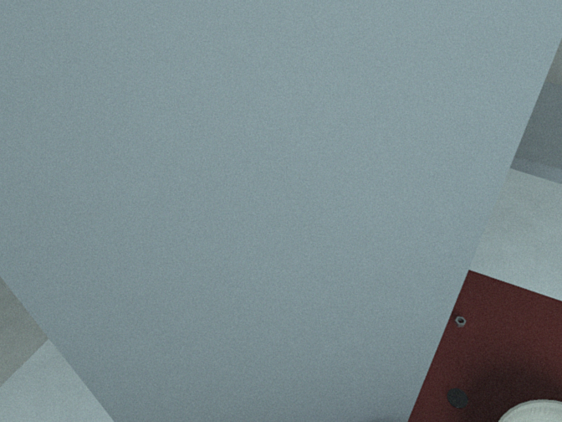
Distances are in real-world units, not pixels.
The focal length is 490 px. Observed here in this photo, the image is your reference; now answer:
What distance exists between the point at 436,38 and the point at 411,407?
0.45 meters

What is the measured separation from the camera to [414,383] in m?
0.50

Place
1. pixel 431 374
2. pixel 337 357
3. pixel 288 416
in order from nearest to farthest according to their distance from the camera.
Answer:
pixel 337 357 < pixel 288 416 < pixel 431 374

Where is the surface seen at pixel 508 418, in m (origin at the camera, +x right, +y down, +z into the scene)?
(0.265, 0.241, 0.573)

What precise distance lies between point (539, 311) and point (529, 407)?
18.1 centimetres

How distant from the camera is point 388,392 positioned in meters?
0.50

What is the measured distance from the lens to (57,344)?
32.1 cm

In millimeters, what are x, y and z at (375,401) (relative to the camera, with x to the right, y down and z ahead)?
(99, 200, 514)

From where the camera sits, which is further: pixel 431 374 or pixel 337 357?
pixel 431 374

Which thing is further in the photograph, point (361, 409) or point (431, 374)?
point (431, 374)

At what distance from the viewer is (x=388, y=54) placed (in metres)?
0.22

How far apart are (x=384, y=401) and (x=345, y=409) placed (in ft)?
0.14

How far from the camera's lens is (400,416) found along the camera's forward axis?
22.22 inches

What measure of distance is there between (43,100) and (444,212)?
233 millimetres

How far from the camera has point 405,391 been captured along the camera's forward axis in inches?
20.12

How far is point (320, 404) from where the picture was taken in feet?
1.61

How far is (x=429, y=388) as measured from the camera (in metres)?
0.64

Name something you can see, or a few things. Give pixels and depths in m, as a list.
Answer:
- coin (457, 398): 0.629 m
